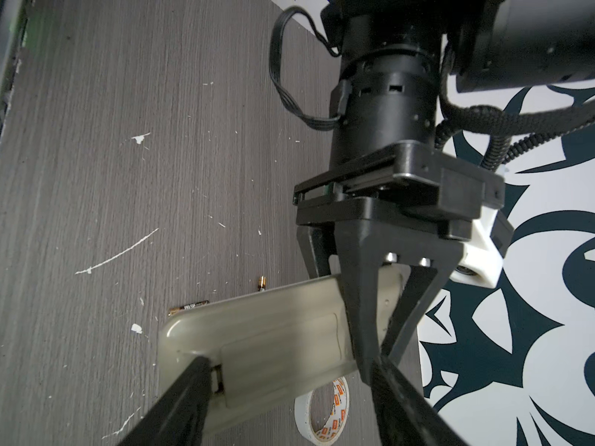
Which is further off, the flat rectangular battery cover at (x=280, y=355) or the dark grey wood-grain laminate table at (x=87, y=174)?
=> dark grey wood-grain laminate table
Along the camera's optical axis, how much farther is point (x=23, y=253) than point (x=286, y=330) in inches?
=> 3.8
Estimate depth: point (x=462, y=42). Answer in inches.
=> 4.9
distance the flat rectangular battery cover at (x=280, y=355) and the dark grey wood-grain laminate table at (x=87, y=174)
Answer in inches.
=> 10.4
